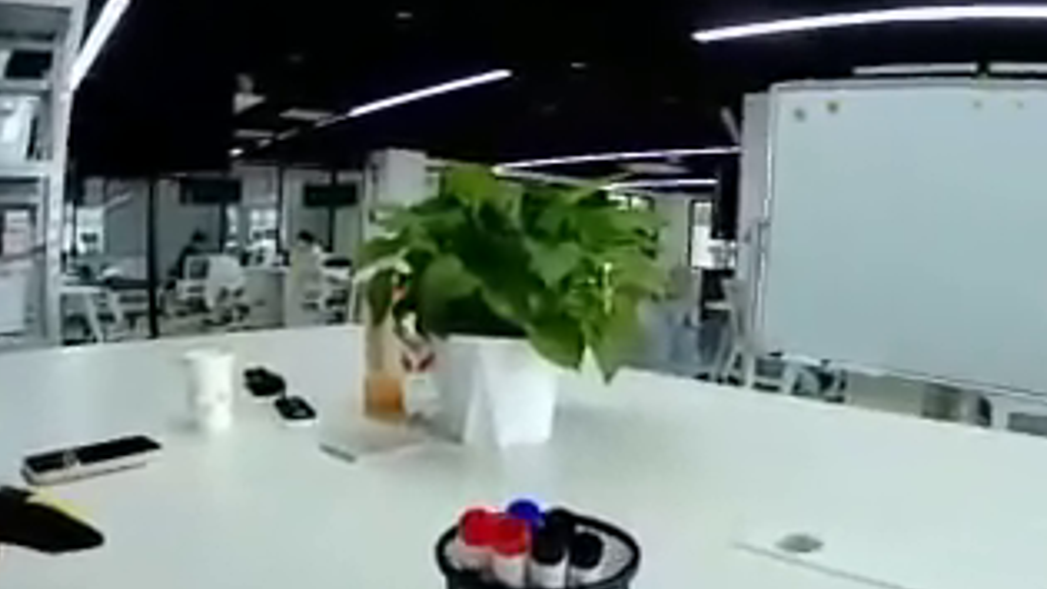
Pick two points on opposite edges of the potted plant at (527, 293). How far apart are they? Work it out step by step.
Real span ~ 25.8 cm
Opposite edges: (446, 175), (578, 367)
Apparent span = sqrt((578 - 446)**2 + (367 - 175)**2) = 233 px
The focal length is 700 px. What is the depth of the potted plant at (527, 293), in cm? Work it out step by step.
Distance = focal length * real span / apparent span = 700 * 25.8 / 233 = 77.5 cm
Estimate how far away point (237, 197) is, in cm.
527.4
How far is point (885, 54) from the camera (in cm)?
423.2
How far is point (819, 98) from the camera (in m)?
1.358
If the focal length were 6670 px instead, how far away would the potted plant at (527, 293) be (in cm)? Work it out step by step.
Distance = focal length * real span / apparent span = 6670 * 25.8 / 233 = 738.6 cm
